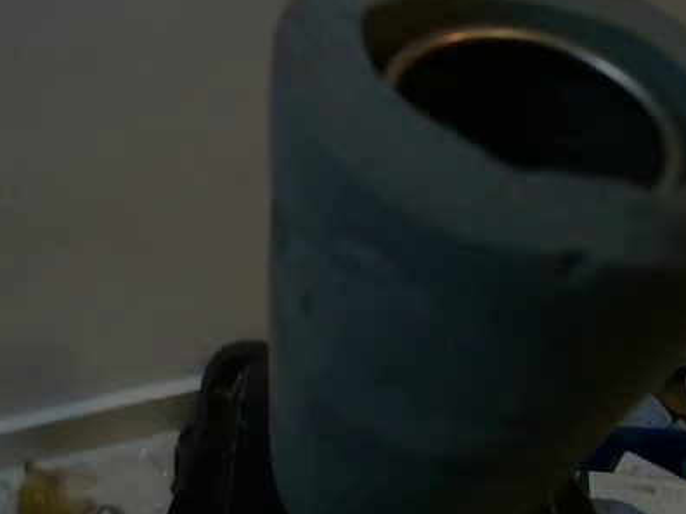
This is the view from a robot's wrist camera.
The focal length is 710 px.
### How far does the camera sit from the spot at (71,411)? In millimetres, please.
656 mm

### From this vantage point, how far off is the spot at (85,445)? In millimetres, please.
695 mm

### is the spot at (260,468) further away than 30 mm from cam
yes

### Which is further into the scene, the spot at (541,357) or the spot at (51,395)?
the spot at (51,395)

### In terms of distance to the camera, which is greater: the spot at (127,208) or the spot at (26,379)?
the spot at (26,379)

